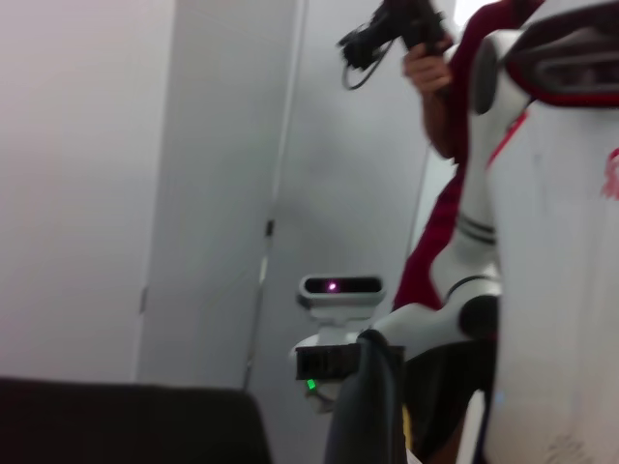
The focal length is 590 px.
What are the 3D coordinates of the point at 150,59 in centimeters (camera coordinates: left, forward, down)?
(21.6, 83.9, -24.8)

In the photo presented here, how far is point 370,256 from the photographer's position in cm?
130.8

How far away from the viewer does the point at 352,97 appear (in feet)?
3.930

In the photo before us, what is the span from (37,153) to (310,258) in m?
0.605

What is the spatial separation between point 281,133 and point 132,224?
0.404 meters

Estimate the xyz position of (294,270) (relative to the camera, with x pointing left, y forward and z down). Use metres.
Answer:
(0.018, 1.237, 0.075)

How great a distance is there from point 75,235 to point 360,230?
0.632 metres

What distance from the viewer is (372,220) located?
129.3 centimetres

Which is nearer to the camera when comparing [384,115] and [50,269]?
[50,269]

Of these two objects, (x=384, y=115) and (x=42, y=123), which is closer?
(x=42, y=123)

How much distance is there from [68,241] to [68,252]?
0.055 ft

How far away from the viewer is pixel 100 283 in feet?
2.842

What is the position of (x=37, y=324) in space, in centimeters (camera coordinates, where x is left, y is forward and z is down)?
(37.6, 84.1, 12.7)

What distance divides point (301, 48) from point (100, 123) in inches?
18.32

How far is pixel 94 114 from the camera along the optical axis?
2.694 feet

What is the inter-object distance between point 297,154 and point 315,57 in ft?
0.622

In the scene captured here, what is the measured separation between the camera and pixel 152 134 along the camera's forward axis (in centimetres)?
85.9

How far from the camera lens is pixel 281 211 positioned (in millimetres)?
1192

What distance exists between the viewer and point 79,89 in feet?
2.652

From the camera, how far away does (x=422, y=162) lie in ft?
4.285

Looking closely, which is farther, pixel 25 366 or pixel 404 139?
pixel 404 139
